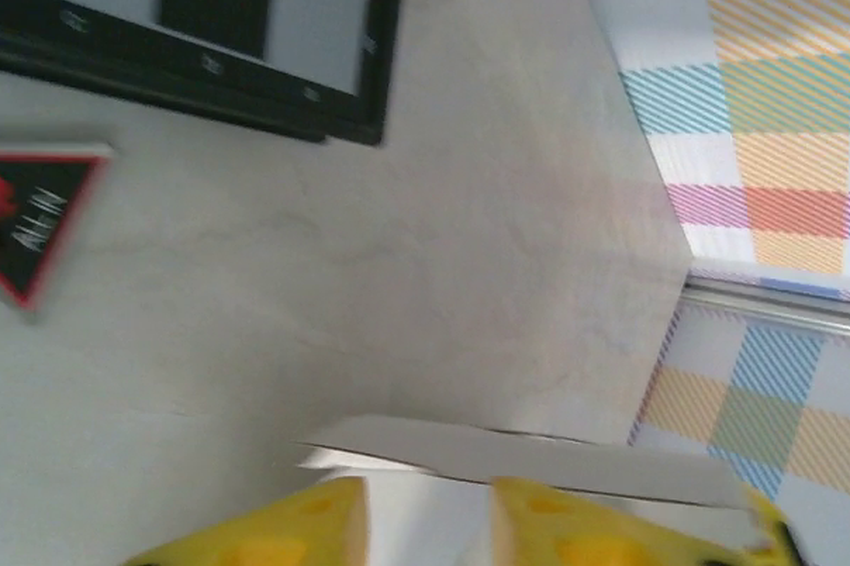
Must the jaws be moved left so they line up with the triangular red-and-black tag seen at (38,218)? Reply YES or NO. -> YES
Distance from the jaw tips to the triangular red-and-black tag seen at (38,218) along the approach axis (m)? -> 0.106
